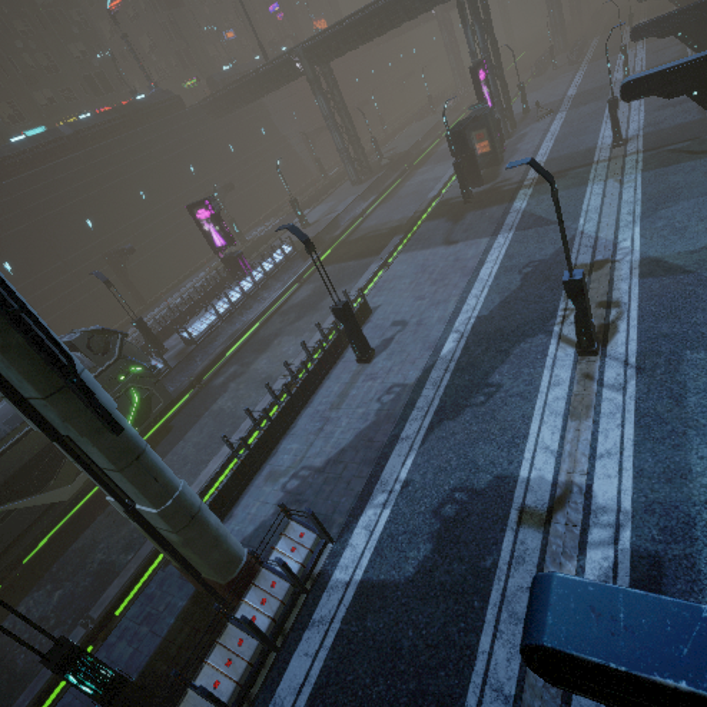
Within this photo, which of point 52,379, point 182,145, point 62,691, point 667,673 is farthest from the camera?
point 182,145

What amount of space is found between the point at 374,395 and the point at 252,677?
26.6 feet

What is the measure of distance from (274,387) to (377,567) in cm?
1023

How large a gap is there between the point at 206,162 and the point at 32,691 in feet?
139

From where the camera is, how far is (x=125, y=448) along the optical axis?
8.34m

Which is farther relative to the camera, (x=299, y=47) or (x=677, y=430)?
(x=299, y=47)

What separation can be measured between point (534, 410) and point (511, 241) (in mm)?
10700

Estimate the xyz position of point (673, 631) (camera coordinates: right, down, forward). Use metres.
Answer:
(2.18, 1.89, 3.18)

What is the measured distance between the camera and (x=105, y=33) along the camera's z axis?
174 feet

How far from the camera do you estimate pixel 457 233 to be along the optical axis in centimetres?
2318

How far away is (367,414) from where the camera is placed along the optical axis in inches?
574

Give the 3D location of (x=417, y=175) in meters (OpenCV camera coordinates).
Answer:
(5.82, -16.29, 40.67)

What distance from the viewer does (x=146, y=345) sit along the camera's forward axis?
27590 mm

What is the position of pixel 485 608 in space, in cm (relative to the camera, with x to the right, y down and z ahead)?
(245, 467, 864)

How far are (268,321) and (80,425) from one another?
19670 mm

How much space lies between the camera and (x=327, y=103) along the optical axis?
38.2 meters

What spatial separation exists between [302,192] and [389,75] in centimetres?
3751

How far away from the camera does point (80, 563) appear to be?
54.1ft

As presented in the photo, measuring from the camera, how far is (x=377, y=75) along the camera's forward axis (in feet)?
230

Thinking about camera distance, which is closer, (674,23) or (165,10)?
(674,23)

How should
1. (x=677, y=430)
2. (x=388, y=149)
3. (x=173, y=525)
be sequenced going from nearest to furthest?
(x=173, y=525), (x=677, y=430), (x=388, y=149)

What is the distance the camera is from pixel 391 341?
17.5 meters

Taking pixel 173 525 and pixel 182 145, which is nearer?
pixel 173 525
